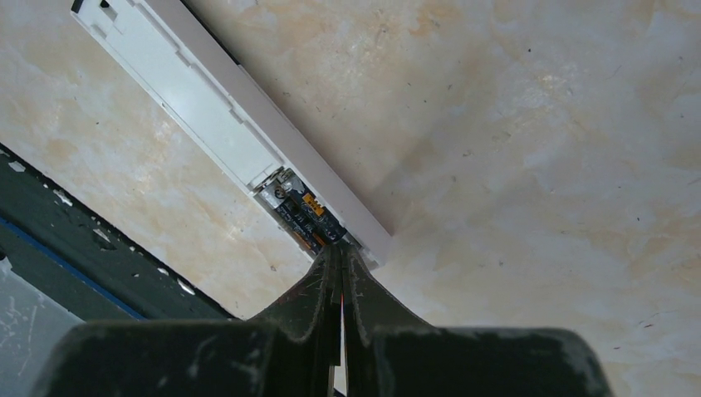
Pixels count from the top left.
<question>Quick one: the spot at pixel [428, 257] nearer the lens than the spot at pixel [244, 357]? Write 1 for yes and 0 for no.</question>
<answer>0</answer>
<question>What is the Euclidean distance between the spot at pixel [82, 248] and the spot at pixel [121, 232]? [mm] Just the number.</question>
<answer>44</answer>
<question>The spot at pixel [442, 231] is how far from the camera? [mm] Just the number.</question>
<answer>160</answer>
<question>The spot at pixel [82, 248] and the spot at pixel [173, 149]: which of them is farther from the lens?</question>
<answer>spot at pixel [82, 248]</answer>
